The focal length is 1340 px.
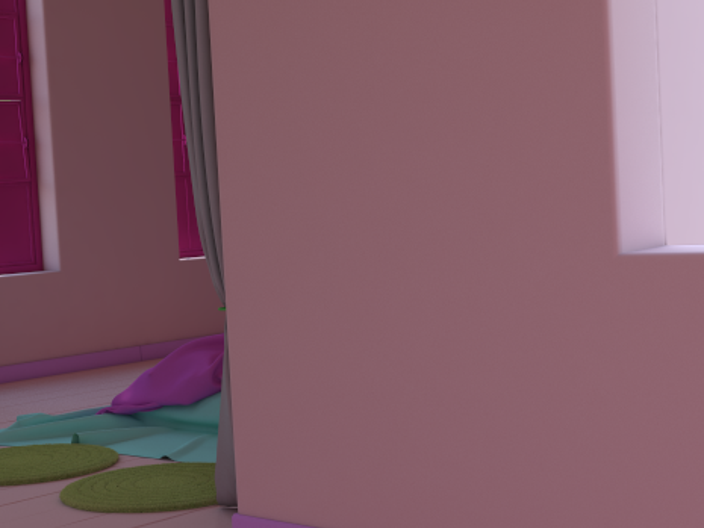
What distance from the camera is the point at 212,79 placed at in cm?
421

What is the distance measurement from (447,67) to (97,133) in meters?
6.23

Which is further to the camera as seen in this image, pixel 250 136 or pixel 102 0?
pixel 102 0

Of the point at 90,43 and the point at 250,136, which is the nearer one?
the point at 250,136

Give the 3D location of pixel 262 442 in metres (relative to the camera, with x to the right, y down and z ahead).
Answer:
(-0.28, 0.56, 4.18)

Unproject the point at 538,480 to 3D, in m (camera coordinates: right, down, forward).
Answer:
(0.48, 0.56, 3.50)

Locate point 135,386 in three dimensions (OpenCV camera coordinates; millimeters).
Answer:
(-1112, 630, 6862)

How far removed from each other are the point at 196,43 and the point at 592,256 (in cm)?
164

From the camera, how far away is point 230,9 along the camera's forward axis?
413cm

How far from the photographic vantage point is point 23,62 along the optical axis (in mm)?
9241

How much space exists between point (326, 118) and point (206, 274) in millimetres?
6436

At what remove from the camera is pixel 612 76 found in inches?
130

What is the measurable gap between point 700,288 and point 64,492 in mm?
2889

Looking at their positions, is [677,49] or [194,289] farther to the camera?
[194,289]

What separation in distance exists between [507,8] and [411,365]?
1013 mm

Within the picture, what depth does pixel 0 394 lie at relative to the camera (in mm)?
8304

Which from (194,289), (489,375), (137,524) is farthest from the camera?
(194,289)

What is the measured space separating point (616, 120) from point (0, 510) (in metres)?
2.90

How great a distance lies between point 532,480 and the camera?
11.5 feet

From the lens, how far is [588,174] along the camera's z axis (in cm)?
334

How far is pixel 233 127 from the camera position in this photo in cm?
416

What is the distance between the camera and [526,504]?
3.53m

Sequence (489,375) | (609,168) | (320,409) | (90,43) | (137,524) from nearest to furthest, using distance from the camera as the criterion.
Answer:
(609,168)
(489,375)
(320,409)
(137,524)
(90,43)
